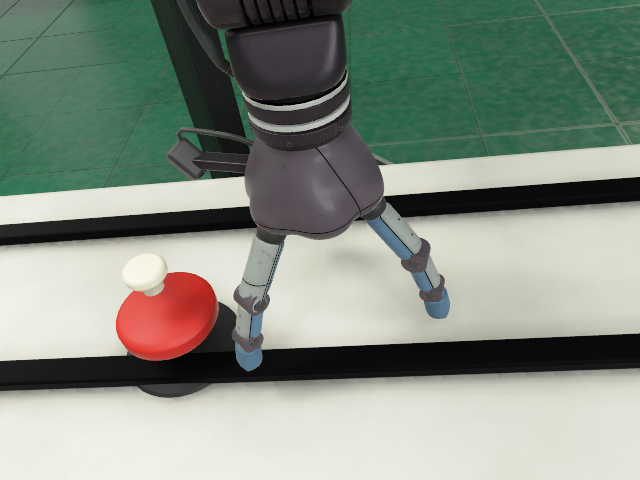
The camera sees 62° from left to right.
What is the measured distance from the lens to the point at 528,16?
2.71 m

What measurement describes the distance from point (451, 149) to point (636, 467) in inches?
69.44

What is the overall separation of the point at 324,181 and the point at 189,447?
227mm

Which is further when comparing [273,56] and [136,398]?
[136,398]

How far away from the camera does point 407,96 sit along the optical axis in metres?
2.31

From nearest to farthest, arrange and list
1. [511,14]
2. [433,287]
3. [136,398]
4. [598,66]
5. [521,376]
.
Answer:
1. [433,287]
2. [521,376]
3. [136,398]
4. [598,66]
5. [511,14]

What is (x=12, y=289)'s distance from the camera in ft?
1.73

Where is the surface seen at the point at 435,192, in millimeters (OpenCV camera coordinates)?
(116, -48, 529)

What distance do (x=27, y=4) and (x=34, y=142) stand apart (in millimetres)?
2104

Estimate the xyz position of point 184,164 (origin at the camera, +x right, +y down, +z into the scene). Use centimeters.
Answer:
(-9.0, -5.0, 35.0)

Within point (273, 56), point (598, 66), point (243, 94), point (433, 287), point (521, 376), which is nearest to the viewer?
point (273, 56)

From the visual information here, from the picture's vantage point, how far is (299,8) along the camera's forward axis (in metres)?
0.24

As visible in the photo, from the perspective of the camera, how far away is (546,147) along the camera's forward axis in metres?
1.94

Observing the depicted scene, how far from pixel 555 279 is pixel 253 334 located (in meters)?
0.27

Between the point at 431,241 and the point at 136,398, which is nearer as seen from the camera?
the point at 136,398

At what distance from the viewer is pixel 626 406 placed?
0.37 m

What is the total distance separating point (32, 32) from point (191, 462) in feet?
12.75

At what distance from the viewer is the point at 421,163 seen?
0.59 meters

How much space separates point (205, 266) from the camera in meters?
0.52

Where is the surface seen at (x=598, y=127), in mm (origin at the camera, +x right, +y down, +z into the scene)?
(1047, -423, 1986)

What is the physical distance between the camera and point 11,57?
321.3 cm

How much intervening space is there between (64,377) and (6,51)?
11.789 feet

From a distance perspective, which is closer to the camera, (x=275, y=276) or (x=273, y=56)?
(x=273, y=56)
